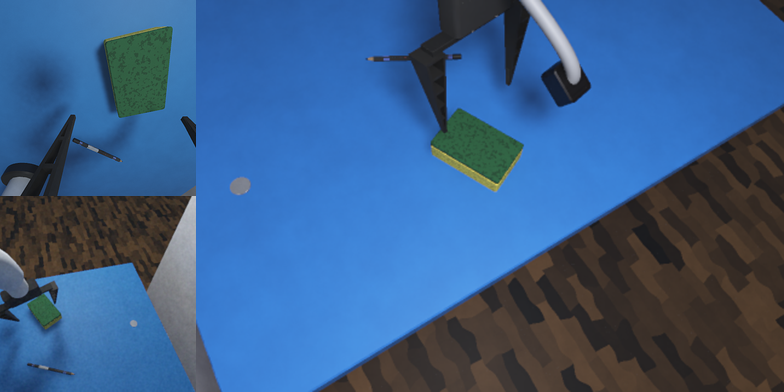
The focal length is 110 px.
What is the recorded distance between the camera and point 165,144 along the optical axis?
0.241 metres

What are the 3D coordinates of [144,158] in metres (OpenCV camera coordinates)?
(0.113, 0.146, 0.267)

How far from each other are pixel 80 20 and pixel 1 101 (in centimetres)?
16.2

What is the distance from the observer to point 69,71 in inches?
6.01

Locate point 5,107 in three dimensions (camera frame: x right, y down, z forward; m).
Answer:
(-0.141, 0.015, 0.182)

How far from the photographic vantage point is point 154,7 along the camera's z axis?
11.7 centimetres

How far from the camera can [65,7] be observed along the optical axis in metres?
0.118

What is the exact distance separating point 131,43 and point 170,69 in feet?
0.277

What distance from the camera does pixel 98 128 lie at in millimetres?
210

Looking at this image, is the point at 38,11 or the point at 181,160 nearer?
the point at 38,11

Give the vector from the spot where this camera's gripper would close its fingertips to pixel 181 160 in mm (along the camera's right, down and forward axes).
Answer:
(185, 143, 168)

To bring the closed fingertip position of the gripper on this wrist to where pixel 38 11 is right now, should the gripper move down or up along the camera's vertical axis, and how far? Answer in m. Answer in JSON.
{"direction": "up", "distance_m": 0.108}

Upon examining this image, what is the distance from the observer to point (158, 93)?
13.7 cm

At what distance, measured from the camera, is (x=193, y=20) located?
12.3 cm

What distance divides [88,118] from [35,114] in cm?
8.7

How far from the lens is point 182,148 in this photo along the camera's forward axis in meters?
0.251

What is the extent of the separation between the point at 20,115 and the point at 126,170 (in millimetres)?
277

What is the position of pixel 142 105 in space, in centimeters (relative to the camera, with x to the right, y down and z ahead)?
(5.9, 0.9, 14.6)

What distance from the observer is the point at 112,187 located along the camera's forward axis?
346 millimetres

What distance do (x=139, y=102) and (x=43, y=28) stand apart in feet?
0.464

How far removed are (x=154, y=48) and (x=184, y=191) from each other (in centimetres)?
53.4
